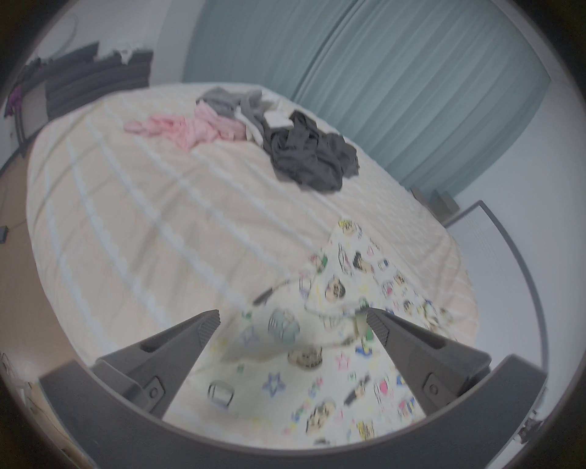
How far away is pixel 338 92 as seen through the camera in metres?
0.998

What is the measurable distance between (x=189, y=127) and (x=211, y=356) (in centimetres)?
43.0

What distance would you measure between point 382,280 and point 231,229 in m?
0.332

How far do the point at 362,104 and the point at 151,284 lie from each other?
1.583 m

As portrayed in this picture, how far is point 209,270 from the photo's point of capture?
0.187 m

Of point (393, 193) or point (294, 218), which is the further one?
point (393, 193)

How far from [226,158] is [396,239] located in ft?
1.832

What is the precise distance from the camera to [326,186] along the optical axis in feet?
1.265

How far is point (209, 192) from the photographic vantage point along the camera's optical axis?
0.823 feet

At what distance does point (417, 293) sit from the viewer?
1.185ft

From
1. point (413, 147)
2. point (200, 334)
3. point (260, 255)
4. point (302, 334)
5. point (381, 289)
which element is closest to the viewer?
point (200, 334)

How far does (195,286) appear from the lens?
0.552 ft

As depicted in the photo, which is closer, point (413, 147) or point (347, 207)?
point (347, 207)

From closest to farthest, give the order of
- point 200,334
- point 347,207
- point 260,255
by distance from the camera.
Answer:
1. point 200,334
2. point 260,255
3. point 347,207

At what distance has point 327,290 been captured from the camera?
0.816ft

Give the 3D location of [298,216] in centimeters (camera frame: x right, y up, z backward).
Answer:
(1.2, 3.5, -31.7)

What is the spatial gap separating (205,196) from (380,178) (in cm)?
91.4

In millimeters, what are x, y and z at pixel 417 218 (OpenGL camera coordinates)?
(699, 90, -742)

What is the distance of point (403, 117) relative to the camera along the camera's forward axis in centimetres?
92.0

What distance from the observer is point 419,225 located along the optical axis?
0.692 m

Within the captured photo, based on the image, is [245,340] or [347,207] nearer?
[245,340]

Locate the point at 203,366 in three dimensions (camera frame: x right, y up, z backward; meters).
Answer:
(-0.095, -0.141, -0.124)

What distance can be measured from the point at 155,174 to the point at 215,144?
6.56 inches
